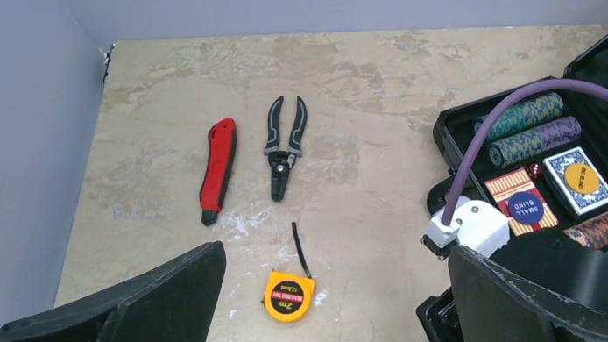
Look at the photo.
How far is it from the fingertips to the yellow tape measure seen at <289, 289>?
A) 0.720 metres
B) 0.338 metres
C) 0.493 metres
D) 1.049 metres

B

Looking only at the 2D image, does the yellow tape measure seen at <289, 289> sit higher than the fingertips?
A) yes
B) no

B

